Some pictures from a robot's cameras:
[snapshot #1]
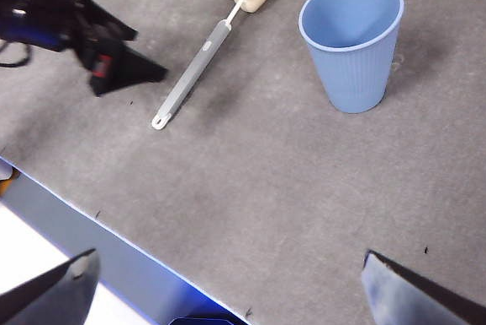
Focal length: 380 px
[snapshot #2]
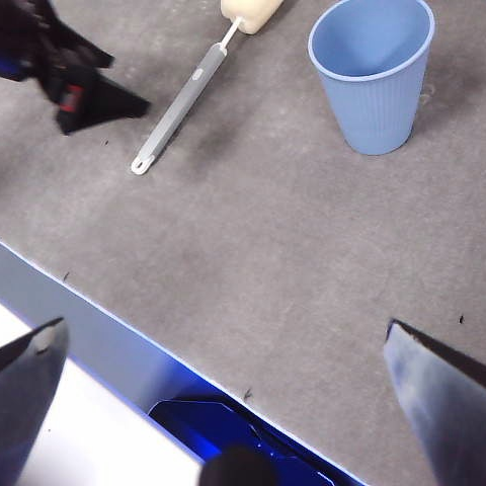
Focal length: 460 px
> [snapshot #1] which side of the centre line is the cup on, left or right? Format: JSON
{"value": "right"}
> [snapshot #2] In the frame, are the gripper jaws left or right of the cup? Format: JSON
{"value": "left"}
